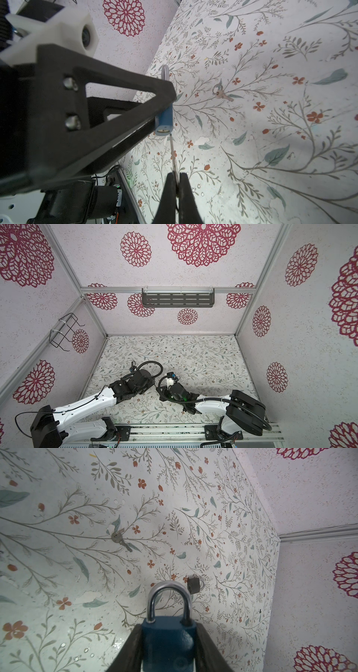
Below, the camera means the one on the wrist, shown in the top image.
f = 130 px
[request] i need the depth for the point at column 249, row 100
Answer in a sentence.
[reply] It's roughly 20.0 centimetres from the lens.
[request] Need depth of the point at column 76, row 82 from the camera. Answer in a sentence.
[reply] That's 7.2 centimetres.
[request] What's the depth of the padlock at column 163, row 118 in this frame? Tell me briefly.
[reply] Estimated at 10.3 centimetres.
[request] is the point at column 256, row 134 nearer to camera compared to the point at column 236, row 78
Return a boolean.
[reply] true
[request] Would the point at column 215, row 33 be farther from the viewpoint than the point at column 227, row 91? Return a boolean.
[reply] true
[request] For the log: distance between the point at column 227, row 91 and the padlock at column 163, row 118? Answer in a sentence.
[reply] That's roughly 17.2 centimetres.
